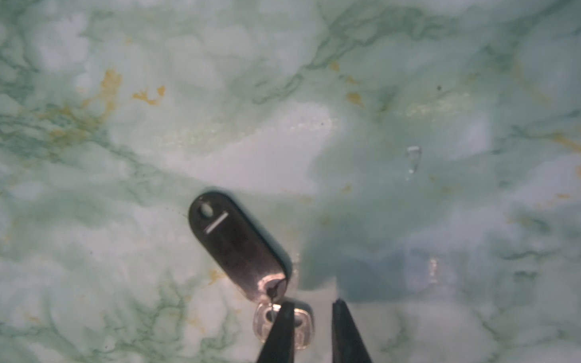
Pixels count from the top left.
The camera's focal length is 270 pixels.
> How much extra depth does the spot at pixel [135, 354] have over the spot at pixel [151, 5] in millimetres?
Roughly 57 millimeters farther from the camera.
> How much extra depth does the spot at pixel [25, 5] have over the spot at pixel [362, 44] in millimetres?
Roughly 26 millimeters farther from the camera.
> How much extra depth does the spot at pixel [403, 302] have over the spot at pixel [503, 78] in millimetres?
Roughly 30 millimeters farther from the camera.
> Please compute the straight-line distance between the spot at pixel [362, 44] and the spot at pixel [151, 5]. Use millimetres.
70 millimeters
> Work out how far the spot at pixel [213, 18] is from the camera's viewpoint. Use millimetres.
It's 84 millimeters away.
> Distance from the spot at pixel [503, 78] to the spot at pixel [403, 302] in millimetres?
I get 77 millimeters.
